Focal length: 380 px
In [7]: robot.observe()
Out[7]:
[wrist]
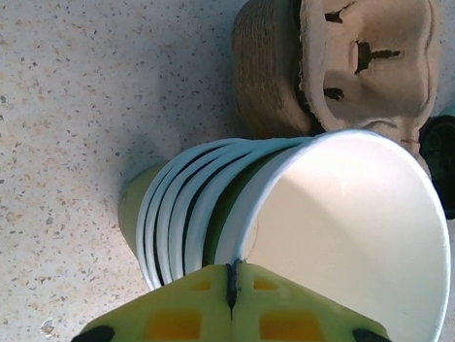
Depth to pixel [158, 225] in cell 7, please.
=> 0.16 m
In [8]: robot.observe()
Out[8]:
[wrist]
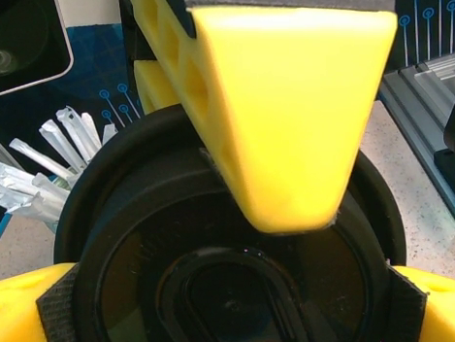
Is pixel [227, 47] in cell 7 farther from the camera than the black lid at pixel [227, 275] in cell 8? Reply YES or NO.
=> YES
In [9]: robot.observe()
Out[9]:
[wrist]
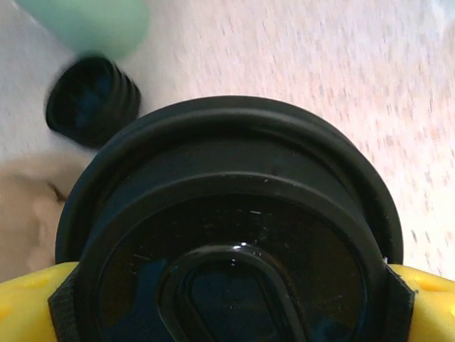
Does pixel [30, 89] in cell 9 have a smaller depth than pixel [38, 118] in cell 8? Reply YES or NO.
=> YES
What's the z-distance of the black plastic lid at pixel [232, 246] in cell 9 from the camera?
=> 0.08 m
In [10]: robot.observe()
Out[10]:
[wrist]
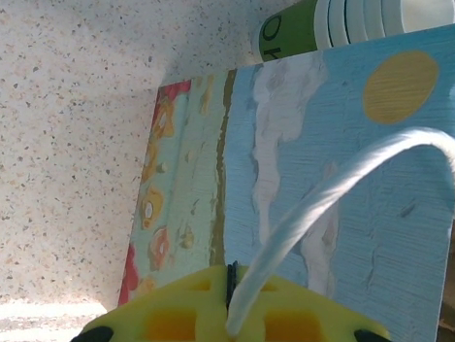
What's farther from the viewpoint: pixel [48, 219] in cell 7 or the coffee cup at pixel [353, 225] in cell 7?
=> Pixel [48, 219] in cell 7
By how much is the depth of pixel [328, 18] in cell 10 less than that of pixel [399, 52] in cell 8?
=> 0.31 m
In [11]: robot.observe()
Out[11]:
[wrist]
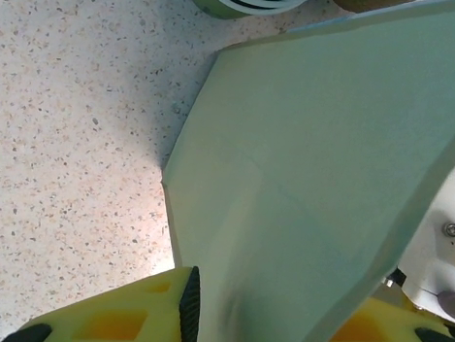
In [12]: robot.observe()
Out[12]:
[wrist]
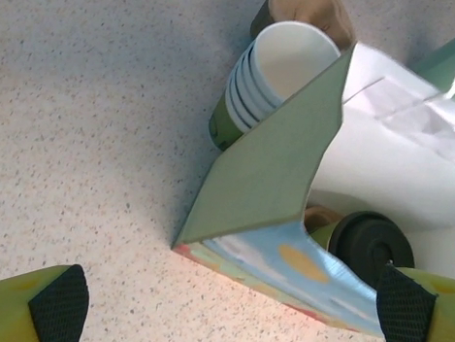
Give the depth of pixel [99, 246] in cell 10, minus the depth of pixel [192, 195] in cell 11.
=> 0.14 m
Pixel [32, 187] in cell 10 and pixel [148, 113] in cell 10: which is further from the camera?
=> Pixel [148, 113] in cell 10
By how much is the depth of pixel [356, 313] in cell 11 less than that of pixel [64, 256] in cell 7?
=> 0.19 m
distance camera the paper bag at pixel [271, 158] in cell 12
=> 0.24 m
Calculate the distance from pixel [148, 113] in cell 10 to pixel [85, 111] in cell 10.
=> 0.06 m
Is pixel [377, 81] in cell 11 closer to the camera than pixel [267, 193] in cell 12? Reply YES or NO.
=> YES
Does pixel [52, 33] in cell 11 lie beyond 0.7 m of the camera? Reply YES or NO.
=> NO
